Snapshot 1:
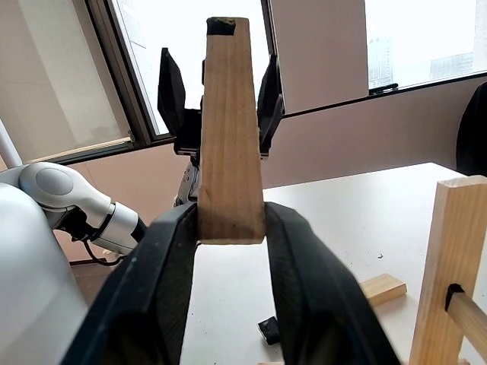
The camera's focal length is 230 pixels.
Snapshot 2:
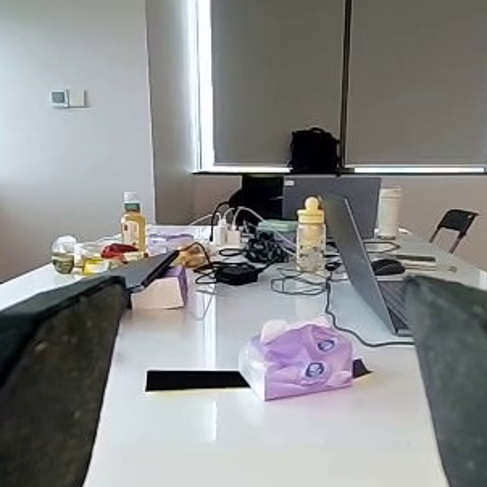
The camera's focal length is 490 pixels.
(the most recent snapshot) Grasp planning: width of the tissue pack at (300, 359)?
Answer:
0.08 metres or so.
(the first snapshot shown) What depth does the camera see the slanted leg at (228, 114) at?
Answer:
The depth is 0.12 metres.
